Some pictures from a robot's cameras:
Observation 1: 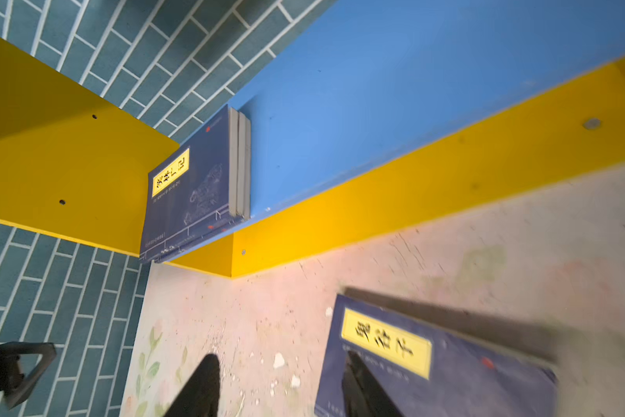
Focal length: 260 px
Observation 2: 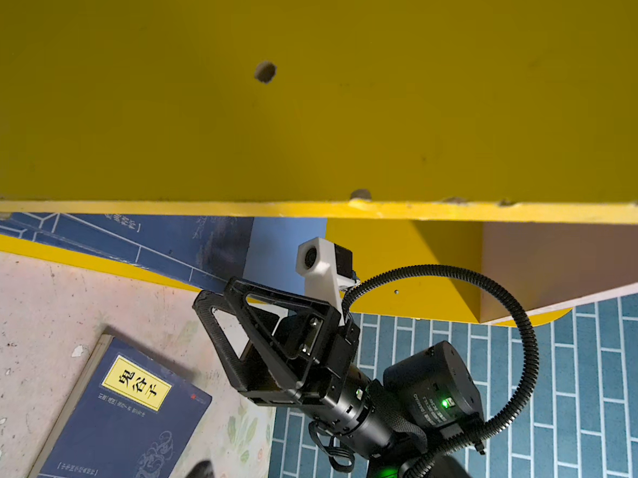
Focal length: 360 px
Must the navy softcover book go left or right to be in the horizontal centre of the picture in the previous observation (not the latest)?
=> left
